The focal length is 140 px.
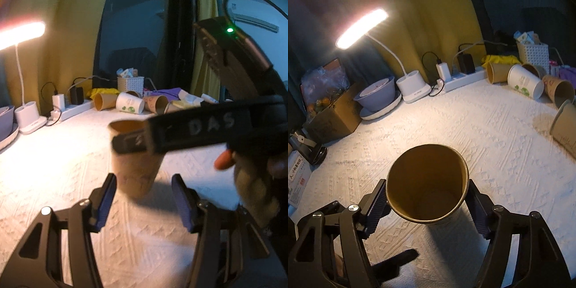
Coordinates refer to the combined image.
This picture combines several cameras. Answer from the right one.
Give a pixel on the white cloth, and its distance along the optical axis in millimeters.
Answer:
[504, 141], 211 millimeters

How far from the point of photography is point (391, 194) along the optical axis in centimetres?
10.3

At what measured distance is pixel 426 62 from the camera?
0.424m

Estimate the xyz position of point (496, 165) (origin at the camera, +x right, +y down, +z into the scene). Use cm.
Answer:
(9.9, 3.2, 18.9)

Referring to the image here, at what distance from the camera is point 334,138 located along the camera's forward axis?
0.443 meters

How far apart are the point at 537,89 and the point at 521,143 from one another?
0.517ft

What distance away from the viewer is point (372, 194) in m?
0.090

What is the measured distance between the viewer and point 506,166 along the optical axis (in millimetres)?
181

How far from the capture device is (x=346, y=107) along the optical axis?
1.318 ft

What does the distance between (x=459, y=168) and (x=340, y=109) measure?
442mm

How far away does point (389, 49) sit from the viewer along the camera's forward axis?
36.0 cm

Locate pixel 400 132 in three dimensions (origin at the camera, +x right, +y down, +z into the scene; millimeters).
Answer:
(-77, -28, 330)

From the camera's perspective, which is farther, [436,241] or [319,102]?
[319,102]

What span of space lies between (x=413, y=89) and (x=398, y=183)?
0.403 meters

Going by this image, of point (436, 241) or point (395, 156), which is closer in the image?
point (436, 241)

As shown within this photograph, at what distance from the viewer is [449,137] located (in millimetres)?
265

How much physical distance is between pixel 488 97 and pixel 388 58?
0.355 m

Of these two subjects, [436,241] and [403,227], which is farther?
[403,227]

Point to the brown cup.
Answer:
[426,183]
